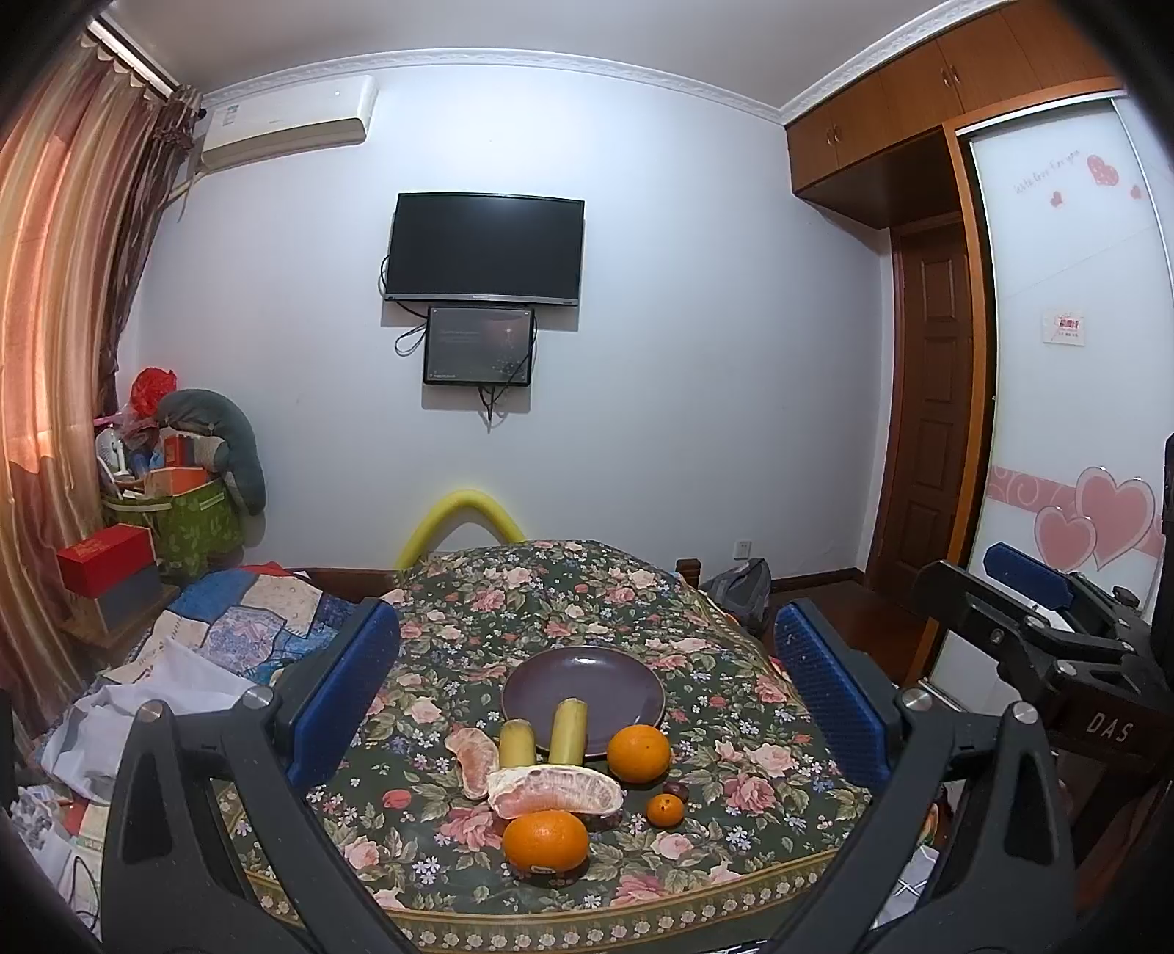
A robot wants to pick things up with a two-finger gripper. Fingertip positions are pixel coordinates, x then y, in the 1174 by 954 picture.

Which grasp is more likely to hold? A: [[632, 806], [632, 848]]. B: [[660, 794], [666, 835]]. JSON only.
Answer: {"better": "B", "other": "misses"}

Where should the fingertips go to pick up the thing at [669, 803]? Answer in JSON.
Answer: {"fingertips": [[634, 809], [692, 820]]}

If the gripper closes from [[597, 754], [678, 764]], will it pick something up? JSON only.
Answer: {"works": true}

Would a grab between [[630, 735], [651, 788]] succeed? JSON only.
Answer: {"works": true}

